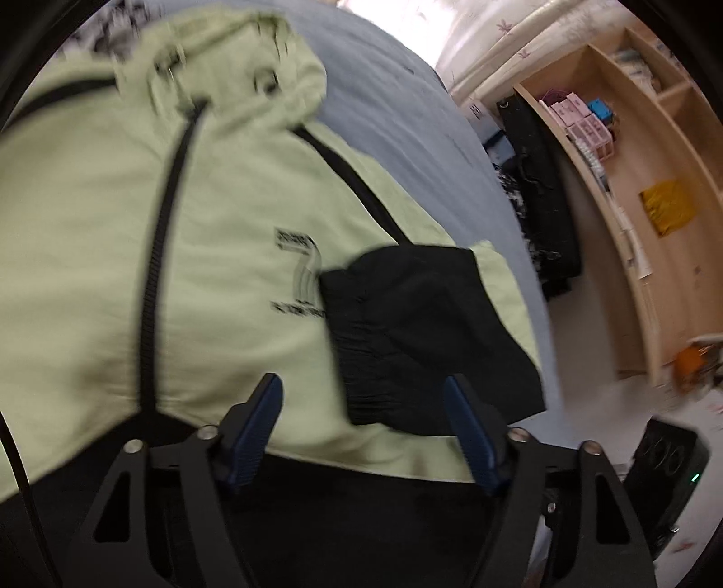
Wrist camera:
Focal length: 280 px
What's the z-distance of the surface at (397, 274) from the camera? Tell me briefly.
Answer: Measured from the camera, the surface at (397, 274) is 21.7 centimetres away.
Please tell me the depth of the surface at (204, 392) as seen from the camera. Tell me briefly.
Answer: The depth of the surface at (204, 392) is 11.5 centimetres.
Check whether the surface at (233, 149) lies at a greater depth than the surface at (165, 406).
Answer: Yes
